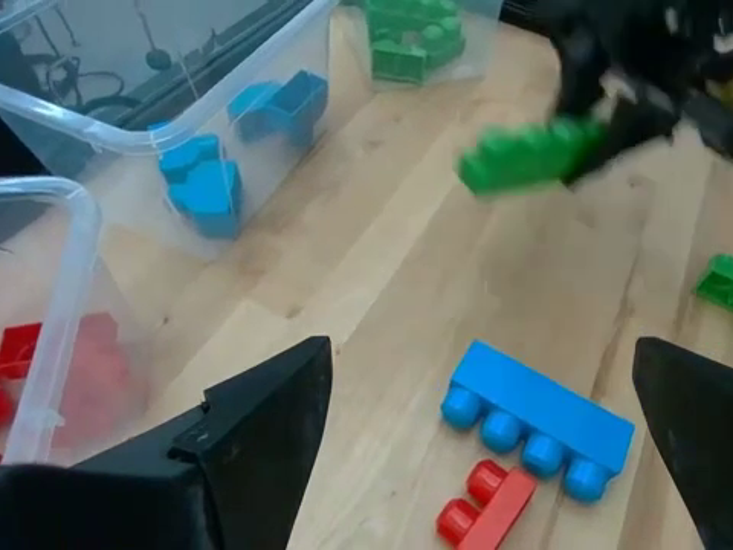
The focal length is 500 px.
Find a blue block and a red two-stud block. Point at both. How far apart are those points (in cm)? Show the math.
Blue block: at (578, 436), depth ≈ 33.9 cm
Red two-stud block: at (474, 527), depth ≈ 30.4 cm
Offset across the image ≈ 8.7 cm
Depth offset = 33.9 − 30.4 = 3.5 cm
Distance = √(offset across the image² + depth offset²) = √(8.7² + 3.5²) = 9.4 cm
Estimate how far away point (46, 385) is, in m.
0.211
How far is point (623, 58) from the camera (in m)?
0.326
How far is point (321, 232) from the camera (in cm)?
45.9
